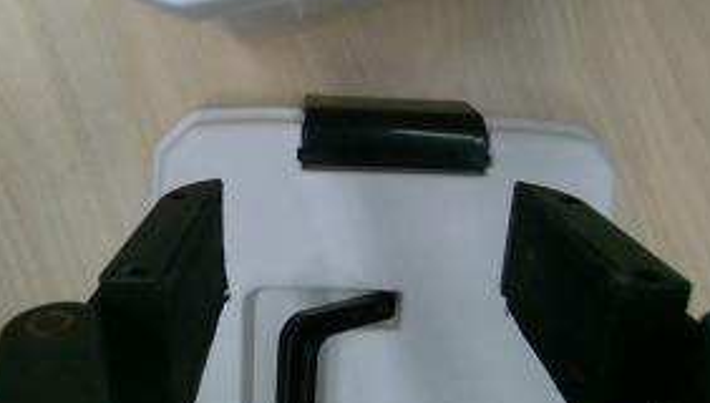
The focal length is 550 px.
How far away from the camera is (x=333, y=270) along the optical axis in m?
0.203

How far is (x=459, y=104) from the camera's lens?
0.717ft

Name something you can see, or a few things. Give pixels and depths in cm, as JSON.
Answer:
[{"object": "black end clip", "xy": [396, 137], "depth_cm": 19.7}]

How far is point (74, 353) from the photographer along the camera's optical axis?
0.058m

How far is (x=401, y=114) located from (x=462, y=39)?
1.98 inches

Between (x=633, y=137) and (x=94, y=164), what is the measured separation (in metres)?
0.226

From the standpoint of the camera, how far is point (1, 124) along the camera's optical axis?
0.673 ft

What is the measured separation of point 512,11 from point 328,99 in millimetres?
85

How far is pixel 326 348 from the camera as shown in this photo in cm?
20.6

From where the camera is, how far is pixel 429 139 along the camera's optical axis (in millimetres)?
199

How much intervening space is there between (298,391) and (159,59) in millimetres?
136

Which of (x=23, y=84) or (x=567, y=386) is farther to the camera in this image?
(x=23, y=84)

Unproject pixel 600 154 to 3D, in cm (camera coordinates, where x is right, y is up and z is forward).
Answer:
(9.1, 1.8, 21.1)

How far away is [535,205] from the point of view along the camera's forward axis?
95mm

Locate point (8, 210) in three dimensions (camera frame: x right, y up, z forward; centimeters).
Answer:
(-14.0, -0.4, 21.0)

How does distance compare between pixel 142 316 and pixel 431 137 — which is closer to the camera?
pixel 142 316

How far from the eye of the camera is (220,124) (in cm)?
19.2
